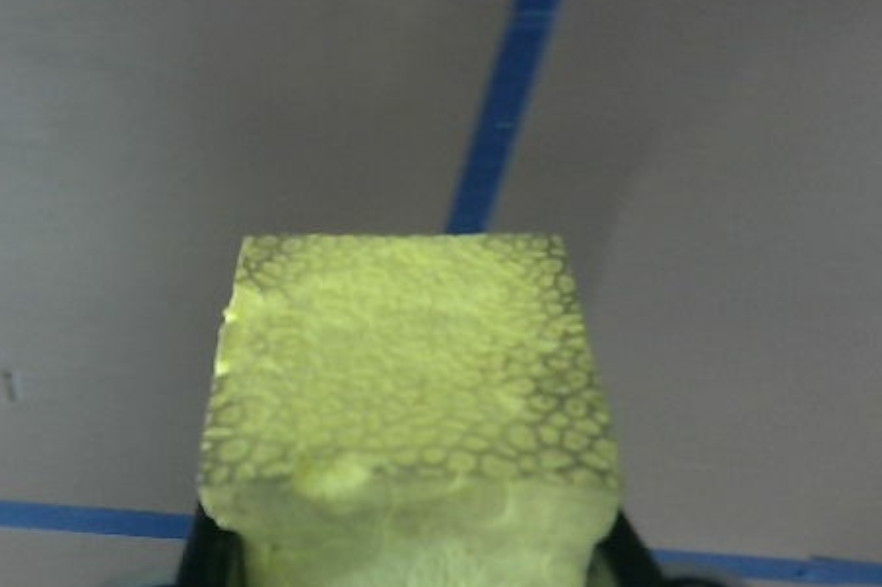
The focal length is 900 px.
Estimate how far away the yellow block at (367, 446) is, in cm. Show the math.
True size: about 5.8 cm
Edge pixels: (201, 446), (614, 446)
Size in pixels = 614 - 201 = 413 px
Depth = focal length * true size / size in pixels = 900 * 5.8 / 413 = 12.6 cm
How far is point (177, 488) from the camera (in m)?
0.245
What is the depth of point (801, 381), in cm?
24.1
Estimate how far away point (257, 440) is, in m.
0.127
